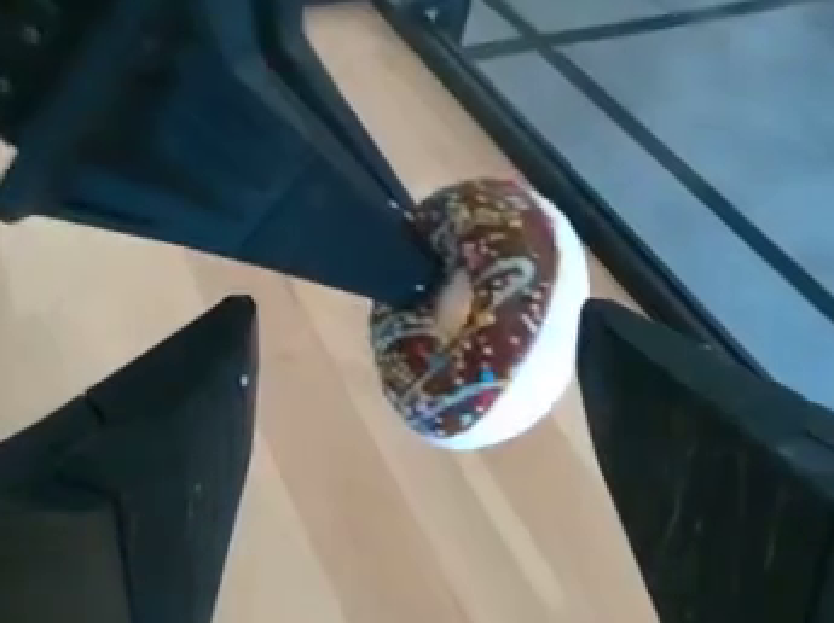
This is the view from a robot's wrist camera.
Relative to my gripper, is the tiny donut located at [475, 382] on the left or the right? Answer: right
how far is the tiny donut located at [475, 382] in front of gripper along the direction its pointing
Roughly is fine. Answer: 0.02 m
